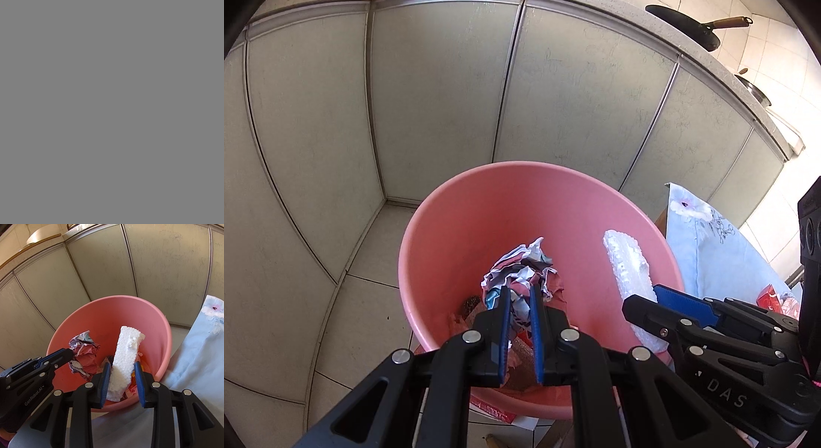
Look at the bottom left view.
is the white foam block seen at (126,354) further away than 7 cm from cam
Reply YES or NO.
YES.
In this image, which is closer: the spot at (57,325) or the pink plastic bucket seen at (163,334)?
The pink plastic bucket seen at (163,334).
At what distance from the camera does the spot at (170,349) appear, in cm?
~11.6 cm.
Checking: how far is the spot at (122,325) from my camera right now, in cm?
~27.5 cm.
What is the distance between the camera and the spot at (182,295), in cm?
~44.3 cm.
